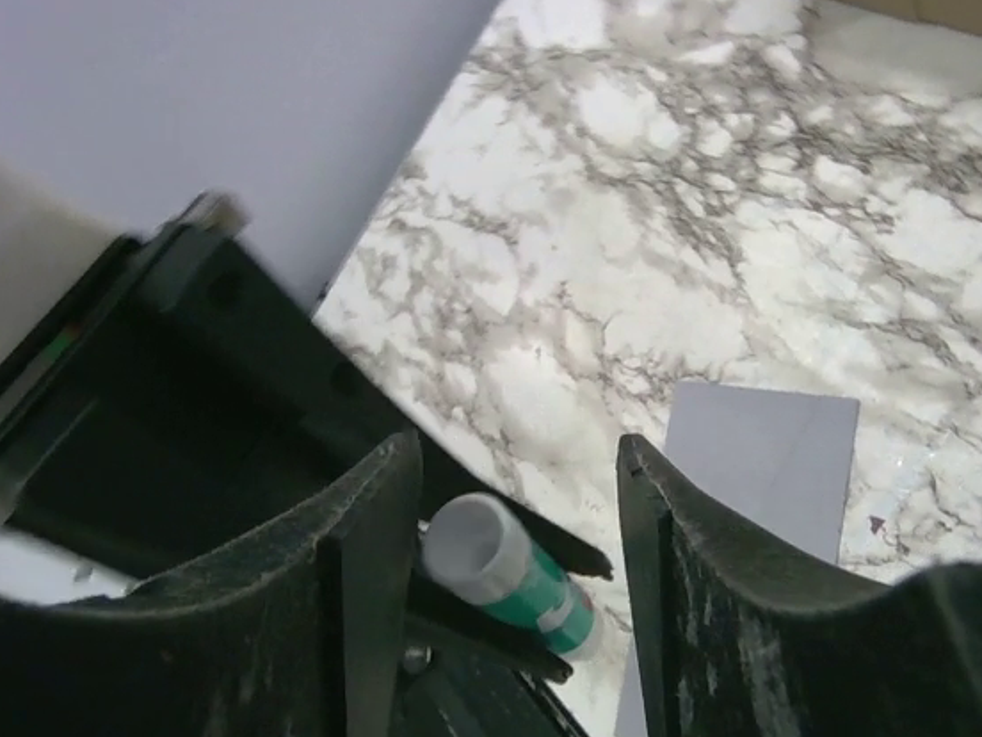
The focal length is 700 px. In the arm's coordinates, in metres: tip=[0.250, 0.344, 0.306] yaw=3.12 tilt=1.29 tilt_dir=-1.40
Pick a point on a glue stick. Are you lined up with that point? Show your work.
Glue stick: at (481, 554)
Spot straight below the gripper: (836, 550)
Gap right in the image ≈ -0.007 m
Gap up in the image ≈ -0.021 m
Image right, in the arm's axes = (cos(yaw), sin(yaw)) = (cos(3.12), sin(3.12)) = (-1.000, 0.022)
Image up, in the arm's axes = (-sin(yaw), cos(yaw)) = (-0.022, -1.000)
Move = gap right * image right + gap up * image up = -0.007 * (-1.000, 0.022) + (-0.021) * (-0.022, -1.000) = (0.007, 0.021) m
Target = tip + move = (0.250, 0.344) + (0.007, 0.021) = (0.257, 0.365) m
Distance to move = sqrt(0.007^2 + 0.021^2) = 0.022 m
Lined up (within 0.02 m)? 0.022 >= 0.02, so no
